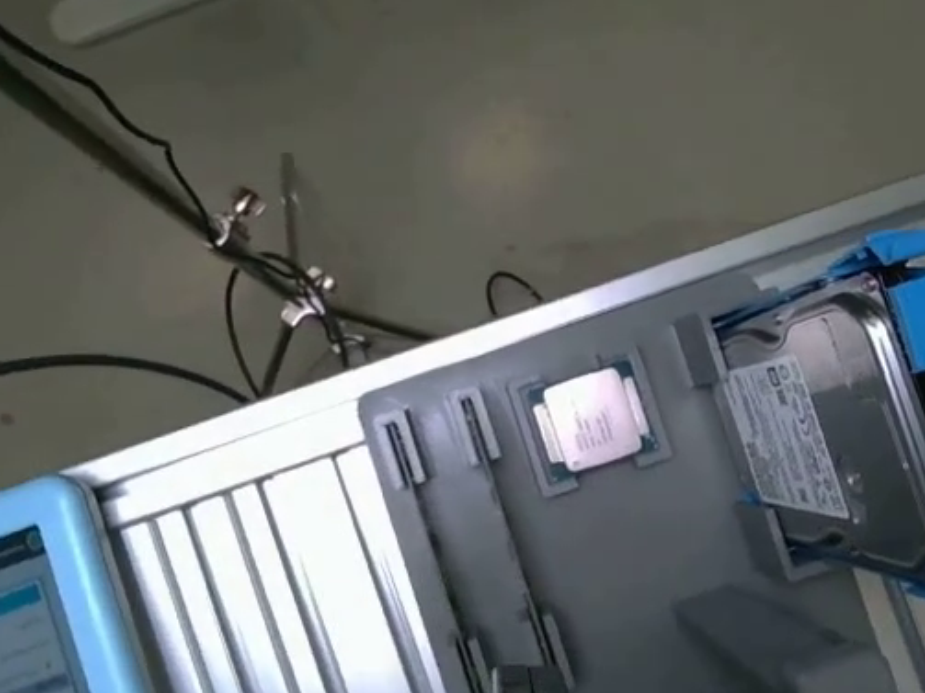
In the camera's view, which way would the processor chip at pixel (591, 420) need to slide to line up with the hard drive: left or right?
a) left
b) right
-> b
To pan the camera from the hard drive toward the processor chip at pixel (591, 420), which way should it not turn, left or right?
a) right
b) left
-> a
